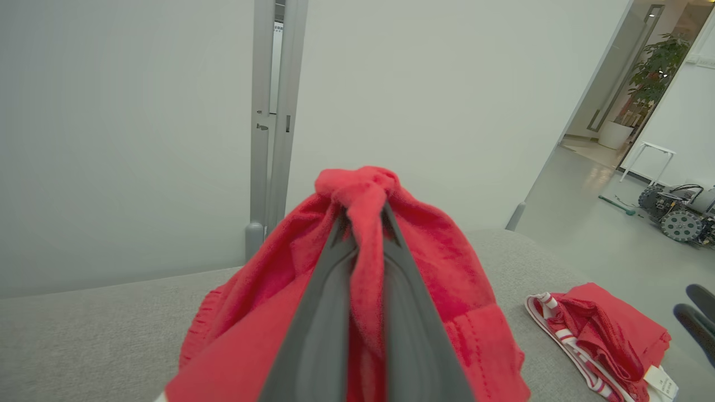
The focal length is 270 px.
From where this photo was taken, how far away is the spot at <184, 123>? No need to be exact. Depth: 481 mm.
The spot at <259, 137> or the spot at <393, 109>, which one's closer? That would be the spot at <259, 137>.
How far does the spot at <111, 182> lie from the point of view of this shot? No need to be exact. Looks like 477 mm.
Is the separation between the spot at <548, 216> and the camera under 3300 mm? Write 1 for yes and 0 for no. 1
Compute the depth of the spot at <143, 166> in camera coordinates. No need to be exact. It's roughly 487 mm from the lens.
Estimate the distance between the camera and the spot at <556, 51>. No need to be exact. Close to 758 mm.
